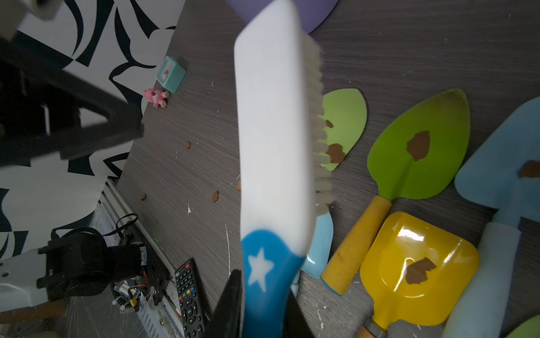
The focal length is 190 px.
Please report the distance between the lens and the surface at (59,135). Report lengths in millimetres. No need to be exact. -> ~109mm
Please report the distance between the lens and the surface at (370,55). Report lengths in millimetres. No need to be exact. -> ~234mm
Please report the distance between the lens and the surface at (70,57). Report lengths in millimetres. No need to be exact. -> ~429mm
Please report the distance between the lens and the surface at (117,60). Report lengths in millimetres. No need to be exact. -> ~489mm
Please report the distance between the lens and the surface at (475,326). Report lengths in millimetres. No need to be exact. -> ~137mm
